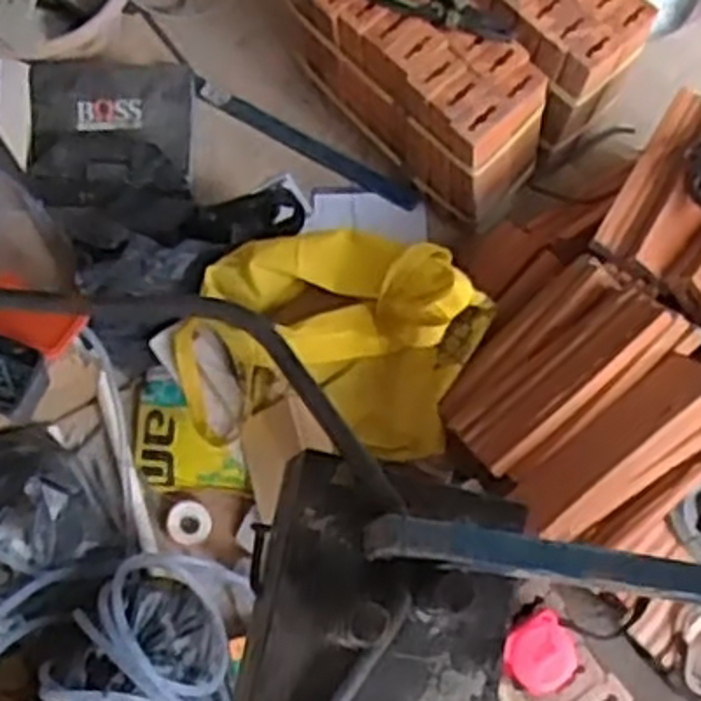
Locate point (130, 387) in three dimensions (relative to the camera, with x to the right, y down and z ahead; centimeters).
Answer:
(-26.9, 4.5, 130.3)

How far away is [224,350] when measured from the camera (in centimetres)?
126.4

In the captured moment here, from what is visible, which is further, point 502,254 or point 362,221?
point 362,221

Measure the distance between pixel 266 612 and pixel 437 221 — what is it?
3.595ft

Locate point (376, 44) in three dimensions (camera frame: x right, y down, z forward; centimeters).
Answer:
(3.0, -35.4, 123.9)

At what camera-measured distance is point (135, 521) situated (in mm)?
1281

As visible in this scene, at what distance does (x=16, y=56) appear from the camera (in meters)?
1.311

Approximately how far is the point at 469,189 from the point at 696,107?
0.918 feet

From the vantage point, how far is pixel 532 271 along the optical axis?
3.977 ft

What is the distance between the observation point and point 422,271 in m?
1.162

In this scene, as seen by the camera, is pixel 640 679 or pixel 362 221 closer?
pixel 640 679

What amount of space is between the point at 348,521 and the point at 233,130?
3.760 ft

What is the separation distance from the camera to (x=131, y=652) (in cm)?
102.7

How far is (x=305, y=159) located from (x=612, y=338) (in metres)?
0.522

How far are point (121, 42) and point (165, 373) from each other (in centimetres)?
50.7

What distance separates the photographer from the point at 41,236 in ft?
4.628

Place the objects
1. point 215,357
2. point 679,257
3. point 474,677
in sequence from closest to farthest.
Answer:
point 474,677, point 679,257, point 215,357

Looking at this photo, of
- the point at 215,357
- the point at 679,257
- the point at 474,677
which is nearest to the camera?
the point at 474,677

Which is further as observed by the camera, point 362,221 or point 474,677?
point 362,221

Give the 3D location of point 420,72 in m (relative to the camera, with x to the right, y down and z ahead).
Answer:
(0.080, -0.319, 1.230)

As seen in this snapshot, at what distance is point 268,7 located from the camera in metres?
1.489

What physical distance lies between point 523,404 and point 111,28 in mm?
754

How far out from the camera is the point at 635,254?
3.772 ft
